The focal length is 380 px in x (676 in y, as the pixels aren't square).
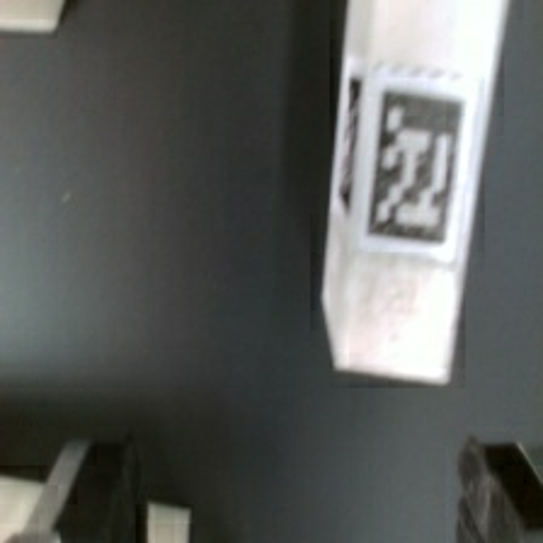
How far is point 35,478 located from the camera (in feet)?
0.46

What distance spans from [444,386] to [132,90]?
0.389 ft

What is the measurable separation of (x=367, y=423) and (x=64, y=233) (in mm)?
109

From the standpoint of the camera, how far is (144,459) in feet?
0.46

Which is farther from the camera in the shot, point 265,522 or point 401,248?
point 265,522

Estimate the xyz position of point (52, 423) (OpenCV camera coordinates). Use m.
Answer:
(-0.079, 0.031, 0.135)

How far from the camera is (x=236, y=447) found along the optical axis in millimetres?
139

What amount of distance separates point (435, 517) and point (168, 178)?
4.72 inches

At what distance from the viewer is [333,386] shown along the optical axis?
0.14 metres

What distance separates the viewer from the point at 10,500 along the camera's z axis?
0.440 ft

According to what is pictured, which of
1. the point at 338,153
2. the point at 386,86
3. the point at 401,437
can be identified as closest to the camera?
the point at 386,86

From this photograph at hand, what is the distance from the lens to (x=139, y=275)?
12.7 cm

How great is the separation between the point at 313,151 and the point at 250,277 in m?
0.03

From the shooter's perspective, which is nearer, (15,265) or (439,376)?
(439,376)

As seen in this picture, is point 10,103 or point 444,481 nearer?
point 10,103

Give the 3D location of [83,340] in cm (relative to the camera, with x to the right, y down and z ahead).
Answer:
(-6.5, 1.4, 13.0)

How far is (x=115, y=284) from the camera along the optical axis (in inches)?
5.00

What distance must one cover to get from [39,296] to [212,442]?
6.4cm

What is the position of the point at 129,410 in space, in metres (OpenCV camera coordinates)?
(-0.051, 0.028, 0.135)

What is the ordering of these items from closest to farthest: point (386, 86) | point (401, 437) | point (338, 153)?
1. point (386, 86)
2. point (338, 153)
3. point (401, 437)

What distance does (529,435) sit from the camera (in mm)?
141

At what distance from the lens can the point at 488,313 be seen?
0.13 metres

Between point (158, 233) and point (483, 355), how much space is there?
0.11 m
